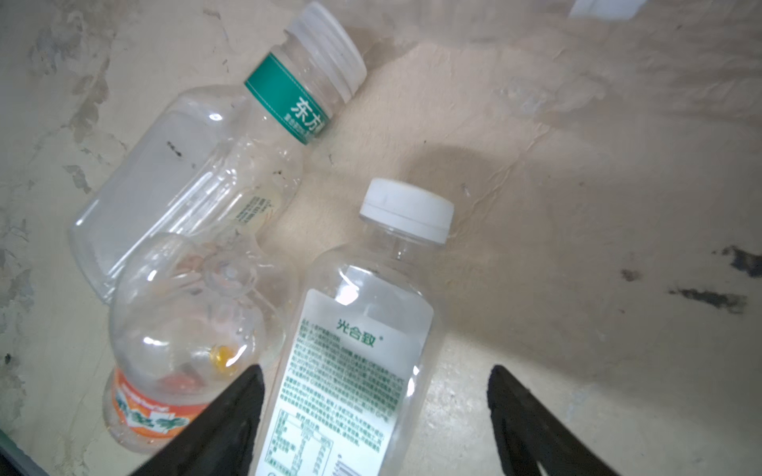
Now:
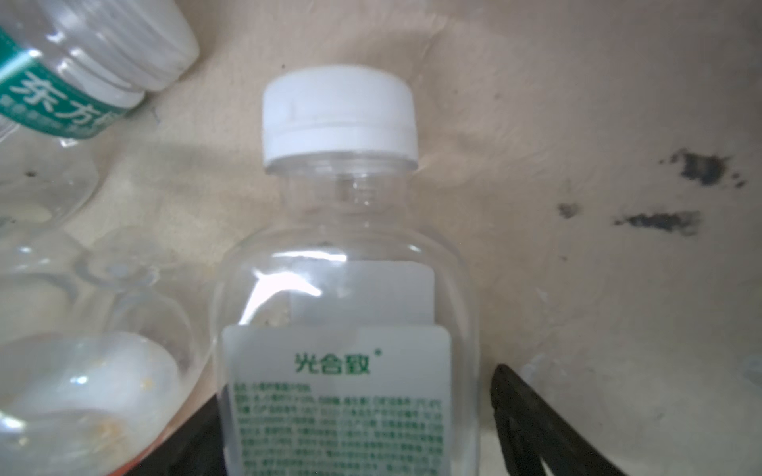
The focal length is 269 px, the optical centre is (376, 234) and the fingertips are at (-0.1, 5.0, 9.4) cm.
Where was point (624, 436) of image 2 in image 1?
[664, 469]
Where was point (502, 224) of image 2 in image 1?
[573, 276]
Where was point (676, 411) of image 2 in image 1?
[713, 459]
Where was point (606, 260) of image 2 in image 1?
[659, 320]
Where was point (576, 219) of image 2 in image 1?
[636, 283]
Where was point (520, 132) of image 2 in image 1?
[597, 211]
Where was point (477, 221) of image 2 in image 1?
[553, 270]
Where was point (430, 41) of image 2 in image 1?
[535, 140]
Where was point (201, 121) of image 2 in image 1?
[361, 167]
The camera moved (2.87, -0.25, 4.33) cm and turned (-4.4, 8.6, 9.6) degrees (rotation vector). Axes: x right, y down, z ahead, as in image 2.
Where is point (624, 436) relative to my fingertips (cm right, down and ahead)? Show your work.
In image 1: (664, 469)
Lens distortion: small
Corrected for the turn = (664, 469) rotated by (4.4, -8.6, -9.6) degrees = (604, 369)
Shift in y = 369 - 436 = -67 px
Pixels from centre = 369 - 234 = 135 px
Depth = (focal length · move down - pixels from centre · move ahead) / shift = (269 · (-0.25) - 135 · 4.33) / (-67) = (-67.25 - 584.55) / (-67) = -651.8 / (-67) = 9.7 cm
Right of the camera ≈ 9.0 cm
Down from the camera ≈ 6.9 cm
From the fingertips = (right, down, depth) - fingertips = (9.0, 6.9, 9.7) - (-0.1, 5.0, 9.4) = (9.1, 1.9, 0.3) cm
Is that point where the fingertips would close? no
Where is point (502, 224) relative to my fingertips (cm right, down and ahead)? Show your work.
In image 1: (573, 276)
Lens distortion: small
Corrected for the turn = (573, 276) rotated by (4.4, -8.6, -9.6) degrees = (518, 225)
Shift in x = 518 - 502 = 16 px
Pixels from centre = 518 - 376 = 142 px
Depth = (focal length · move right - pixels from centre · move ahead) / shift = (269 · 2.87 - 142 · 4.33) / 16 = (772.03 - 614.86) / 16 = 157.17 / 16 = 9.8 cm
Right of the camera = (x - centre x) · depth / focal length = (502 - 376) · 9.8 / 269 = 4.6 cm
Down from the camera = (y - centre y) · depth / focal length = (224 - 234) · 9.8 / 269 = -0.4 cm
From the fingertips = (right, down, depth) - fingertips = (4.6, -0.4, 9.8) - (-0.1, 5.0, 9.4) = (4.7, -5.4, 0.4) cm
Is that point where the fingertips would close? no
